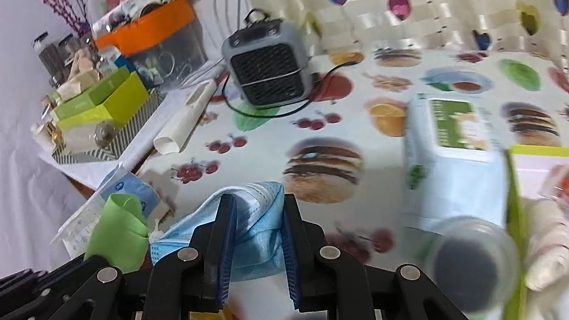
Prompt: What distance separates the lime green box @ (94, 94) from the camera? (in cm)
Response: Its depth is about 51 cm.

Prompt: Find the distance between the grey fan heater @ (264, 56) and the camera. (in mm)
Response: I'd estimate 358 mm.

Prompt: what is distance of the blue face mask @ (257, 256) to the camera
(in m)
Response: Around 0.10 m.

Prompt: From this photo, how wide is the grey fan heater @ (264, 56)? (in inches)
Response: roughly 5 in

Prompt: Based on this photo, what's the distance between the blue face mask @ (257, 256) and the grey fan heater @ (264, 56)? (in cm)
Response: About 30 cm, straight-line.

